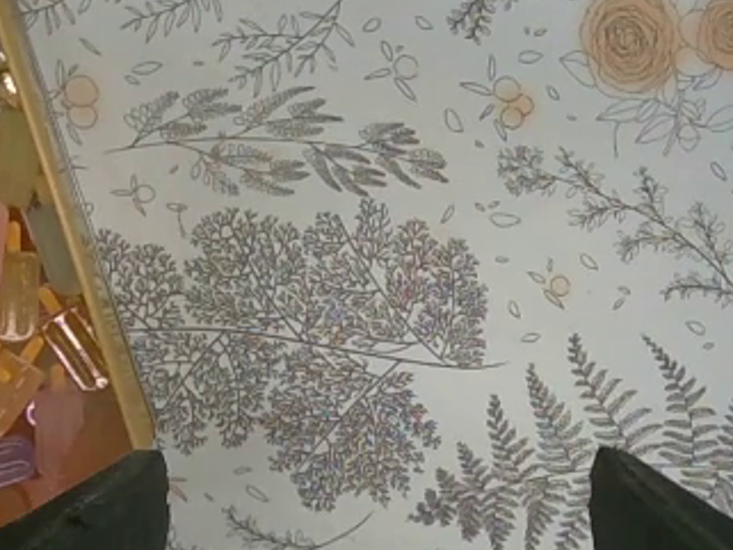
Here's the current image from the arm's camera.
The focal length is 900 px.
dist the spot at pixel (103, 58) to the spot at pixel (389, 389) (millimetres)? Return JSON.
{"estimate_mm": 142}
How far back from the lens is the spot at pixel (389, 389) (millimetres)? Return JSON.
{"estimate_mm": 312}
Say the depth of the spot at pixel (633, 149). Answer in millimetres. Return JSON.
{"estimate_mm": 330}
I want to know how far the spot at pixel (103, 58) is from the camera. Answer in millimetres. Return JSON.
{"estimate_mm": 290}
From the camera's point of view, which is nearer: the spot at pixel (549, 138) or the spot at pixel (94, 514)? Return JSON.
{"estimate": "spot at pixel (94, 514)"}
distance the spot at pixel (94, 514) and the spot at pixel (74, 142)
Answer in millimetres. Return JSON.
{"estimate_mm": 199}
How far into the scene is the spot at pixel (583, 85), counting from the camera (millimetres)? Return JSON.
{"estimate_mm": 325}
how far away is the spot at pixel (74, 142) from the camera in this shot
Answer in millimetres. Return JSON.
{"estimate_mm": 289}
